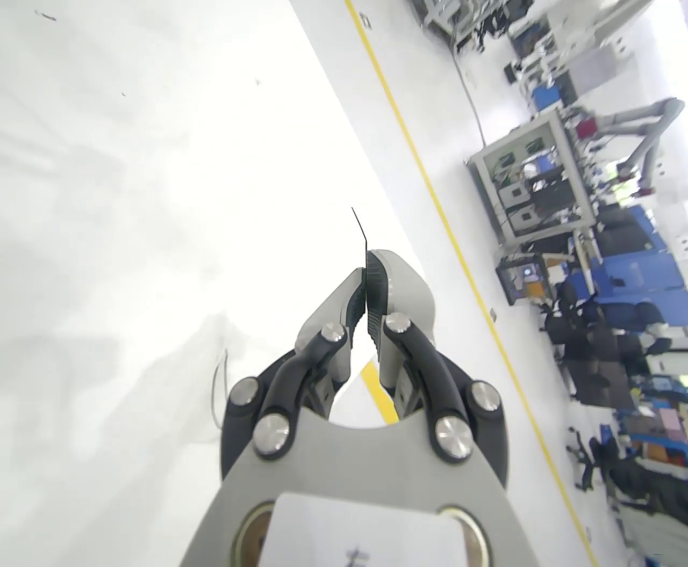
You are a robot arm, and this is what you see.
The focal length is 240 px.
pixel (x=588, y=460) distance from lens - 2.90 m.
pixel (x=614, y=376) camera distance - 3.16 m.
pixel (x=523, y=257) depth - 2.71 m.
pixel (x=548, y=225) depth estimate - 2.79 m.
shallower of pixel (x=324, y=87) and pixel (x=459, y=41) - Pixel (x=324, y=87).
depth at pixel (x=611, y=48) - 3.93 m.
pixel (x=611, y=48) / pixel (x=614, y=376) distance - 5.18 m.
